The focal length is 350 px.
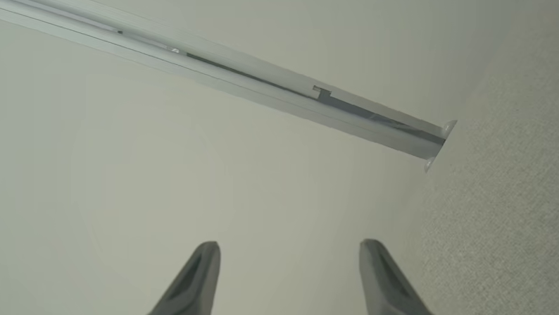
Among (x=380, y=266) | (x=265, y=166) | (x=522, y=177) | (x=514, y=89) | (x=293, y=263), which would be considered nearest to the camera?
(x=380, y=266)

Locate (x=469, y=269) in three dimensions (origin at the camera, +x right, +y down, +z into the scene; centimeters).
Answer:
(14.4, 8.4, 24.9)

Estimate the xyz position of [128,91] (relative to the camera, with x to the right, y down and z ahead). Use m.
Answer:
(-0.289, -0.122, 0.701)

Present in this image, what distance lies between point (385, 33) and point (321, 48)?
0.364ft

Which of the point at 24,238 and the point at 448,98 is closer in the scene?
the point at 448,98

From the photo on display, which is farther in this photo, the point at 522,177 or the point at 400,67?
the point at 400,67

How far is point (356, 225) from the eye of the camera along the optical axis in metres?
0.762

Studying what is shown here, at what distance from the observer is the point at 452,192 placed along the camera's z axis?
326 mm

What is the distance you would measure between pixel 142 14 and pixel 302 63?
29.1 cm

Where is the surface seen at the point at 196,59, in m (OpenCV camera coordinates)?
(-0.151, -0.175, 0.680)

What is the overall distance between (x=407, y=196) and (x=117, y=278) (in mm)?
753

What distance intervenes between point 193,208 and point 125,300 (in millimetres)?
378

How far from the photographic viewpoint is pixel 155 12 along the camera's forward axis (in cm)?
65.4

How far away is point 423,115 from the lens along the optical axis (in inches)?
26.89

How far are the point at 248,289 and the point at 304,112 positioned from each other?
1.554 feet

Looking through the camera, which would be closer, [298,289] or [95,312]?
[298,289]

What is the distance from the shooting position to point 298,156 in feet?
2.352

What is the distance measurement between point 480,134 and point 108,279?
36.05 inches

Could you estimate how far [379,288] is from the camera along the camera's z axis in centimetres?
8.1

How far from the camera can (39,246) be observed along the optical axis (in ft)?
2.833

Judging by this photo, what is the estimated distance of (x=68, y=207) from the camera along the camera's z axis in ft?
2.660

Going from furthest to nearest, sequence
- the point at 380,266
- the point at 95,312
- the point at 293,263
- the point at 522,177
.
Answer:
1. the point at 95,312
2. the point at 293,263
3. the point at 522,177
4. the point at 380,266

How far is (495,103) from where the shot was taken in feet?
1.047
